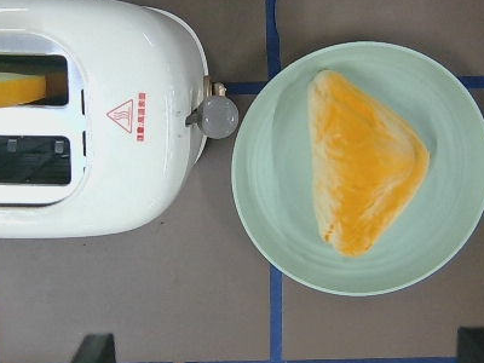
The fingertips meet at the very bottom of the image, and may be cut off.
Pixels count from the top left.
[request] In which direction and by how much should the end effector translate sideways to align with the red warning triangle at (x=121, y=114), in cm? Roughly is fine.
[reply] Left 7 centimeters.
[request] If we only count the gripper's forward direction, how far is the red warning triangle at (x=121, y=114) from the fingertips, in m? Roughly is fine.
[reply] 0.13 meters.
